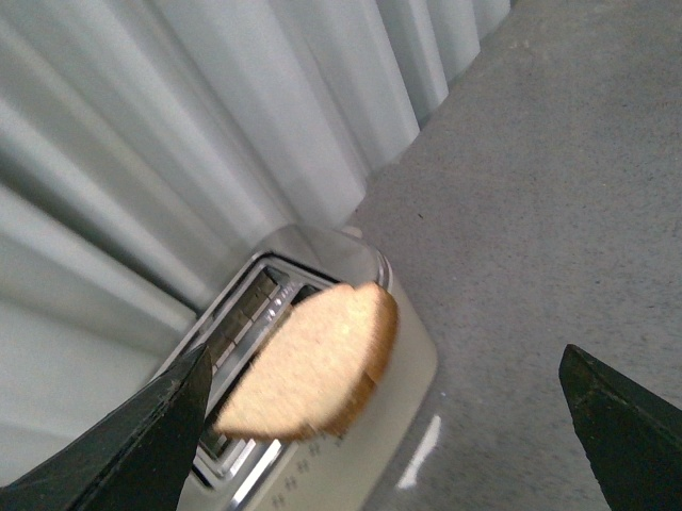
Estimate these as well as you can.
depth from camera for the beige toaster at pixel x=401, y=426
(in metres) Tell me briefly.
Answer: 0.395 m.
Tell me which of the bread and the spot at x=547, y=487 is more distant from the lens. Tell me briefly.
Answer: That would be the spot at x=547, y=487.
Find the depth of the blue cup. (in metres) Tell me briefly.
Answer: I can't spot any blue cup.
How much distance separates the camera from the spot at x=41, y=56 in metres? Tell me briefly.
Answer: Approximately 0.374 m.
